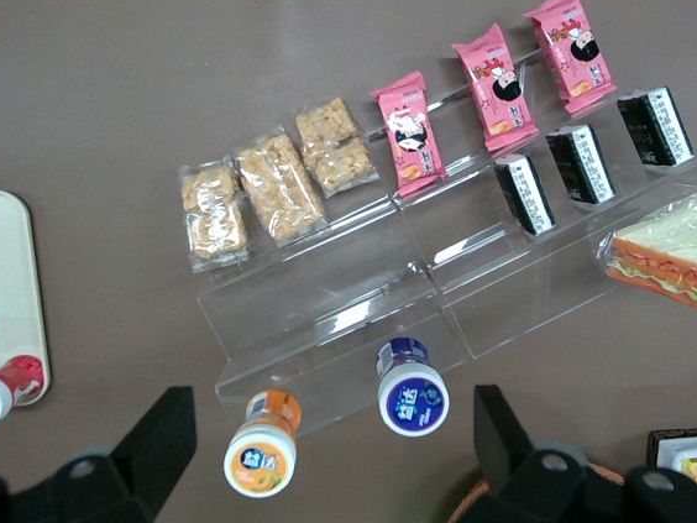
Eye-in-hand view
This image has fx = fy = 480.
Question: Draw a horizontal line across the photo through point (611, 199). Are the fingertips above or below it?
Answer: The fingertips appear below point (611, 199) in the photo.

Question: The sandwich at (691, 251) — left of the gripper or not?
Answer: No.

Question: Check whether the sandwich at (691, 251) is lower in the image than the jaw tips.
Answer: No.

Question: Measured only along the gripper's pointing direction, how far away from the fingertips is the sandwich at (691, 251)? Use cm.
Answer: The sandwich at (691, 251): 22.3 centimetres.

